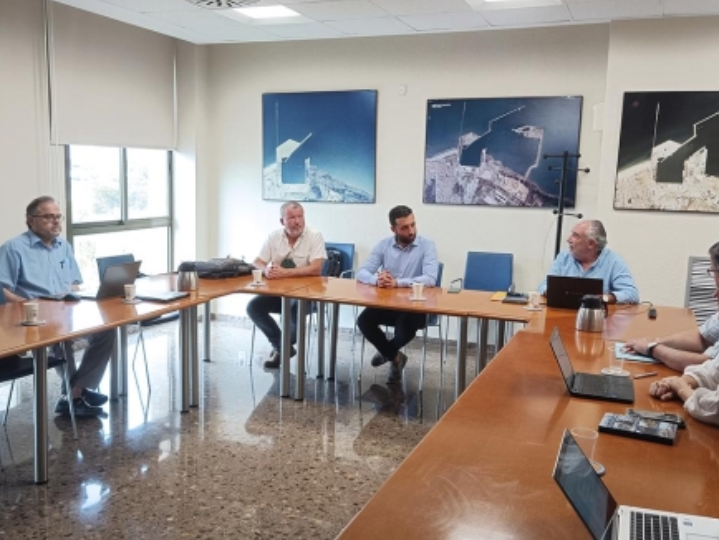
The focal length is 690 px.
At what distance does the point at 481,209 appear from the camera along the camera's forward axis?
603cm

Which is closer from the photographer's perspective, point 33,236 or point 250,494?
point 250,494

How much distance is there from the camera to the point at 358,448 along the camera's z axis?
12.6ft

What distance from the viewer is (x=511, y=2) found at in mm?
4695

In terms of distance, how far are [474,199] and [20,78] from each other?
12.3 ft

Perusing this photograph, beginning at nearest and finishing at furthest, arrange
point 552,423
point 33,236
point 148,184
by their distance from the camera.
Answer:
point 552,423
point 33,236
point 148,184

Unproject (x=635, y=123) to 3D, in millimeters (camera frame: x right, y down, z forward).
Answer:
(2055, -1093, 5196)

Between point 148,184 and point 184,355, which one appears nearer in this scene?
point 184,355

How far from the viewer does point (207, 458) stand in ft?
11.9

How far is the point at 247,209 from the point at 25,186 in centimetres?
221

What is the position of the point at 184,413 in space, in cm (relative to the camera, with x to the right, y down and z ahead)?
(-109, 89, 429)

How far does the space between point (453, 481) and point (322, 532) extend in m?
1.30

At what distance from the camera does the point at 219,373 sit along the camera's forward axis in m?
5.19

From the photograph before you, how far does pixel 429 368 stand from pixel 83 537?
127 inches

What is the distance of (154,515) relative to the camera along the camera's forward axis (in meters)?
2.99

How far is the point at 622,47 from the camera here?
16.9 ft

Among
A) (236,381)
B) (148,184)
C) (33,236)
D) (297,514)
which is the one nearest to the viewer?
(297,514)

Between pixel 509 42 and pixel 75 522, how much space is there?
4820 mm

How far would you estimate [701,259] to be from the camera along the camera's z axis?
17.0 ft

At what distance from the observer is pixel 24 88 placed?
5119mm

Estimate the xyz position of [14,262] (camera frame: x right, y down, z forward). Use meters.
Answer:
(-2.09, -0.04, 4.13)

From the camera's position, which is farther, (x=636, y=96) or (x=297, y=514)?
(x=636, y=96)

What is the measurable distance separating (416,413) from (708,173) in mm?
2777
